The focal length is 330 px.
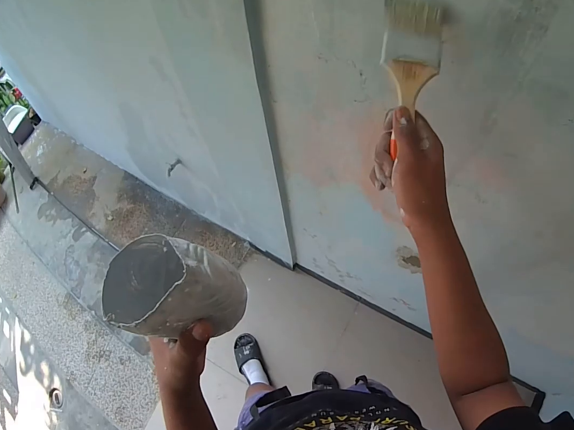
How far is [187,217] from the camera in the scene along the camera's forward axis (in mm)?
1762

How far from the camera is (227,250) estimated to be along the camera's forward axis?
64.59 inches

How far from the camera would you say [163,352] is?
0.286 meters

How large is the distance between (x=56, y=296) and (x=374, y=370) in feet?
5.990

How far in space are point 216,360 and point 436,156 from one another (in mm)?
1372

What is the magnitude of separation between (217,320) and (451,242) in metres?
0.245

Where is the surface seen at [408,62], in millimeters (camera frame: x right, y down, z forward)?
(121, -165, 305)

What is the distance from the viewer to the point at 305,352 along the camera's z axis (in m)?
1.350

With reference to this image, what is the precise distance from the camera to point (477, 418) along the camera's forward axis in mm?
261

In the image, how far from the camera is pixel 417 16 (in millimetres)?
292

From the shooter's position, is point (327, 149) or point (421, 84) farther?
point (327, 149)

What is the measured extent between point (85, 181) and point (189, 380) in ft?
6.958

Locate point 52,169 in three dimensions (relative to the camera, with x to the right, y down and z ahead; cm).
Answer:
(-184.6, -39.5, 209.4)

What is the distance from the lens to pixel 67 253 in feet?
5.625

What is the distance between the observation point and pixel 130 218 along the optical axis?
1.801m

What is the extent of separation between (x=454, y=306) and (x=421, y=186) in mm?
144

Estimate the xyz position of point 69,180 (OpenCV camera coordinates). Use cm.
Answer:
(-157.5, -28.3, 199.7)

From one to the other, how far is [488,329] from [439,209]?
0.159m

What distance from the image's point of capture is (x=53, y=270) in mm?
1655
